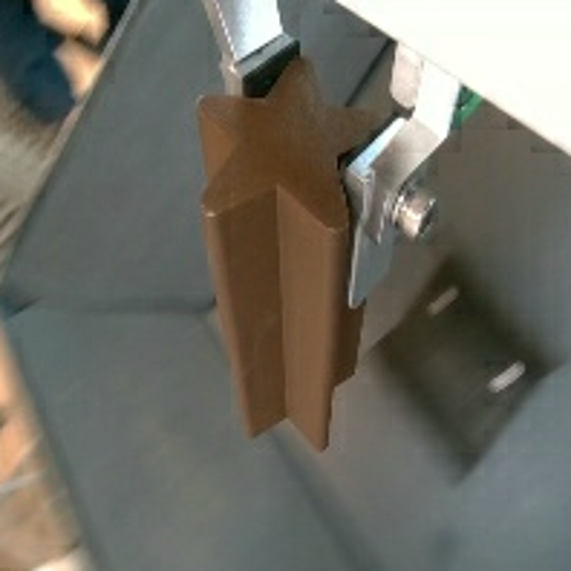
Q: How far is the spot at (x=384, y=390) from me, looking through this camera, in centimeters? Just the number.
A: 44.8
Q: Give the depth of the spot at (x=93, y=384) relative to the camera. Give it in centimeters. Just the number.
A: 49.2
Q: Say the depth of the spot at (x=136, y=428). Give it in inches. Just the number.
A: 18.7
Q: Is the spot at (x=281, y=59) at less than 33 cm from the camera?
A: yes
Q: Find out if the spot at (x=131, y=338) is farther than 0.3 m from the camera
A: yes
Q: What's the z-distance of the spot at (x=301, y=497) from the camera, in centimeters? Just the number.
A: 46.4
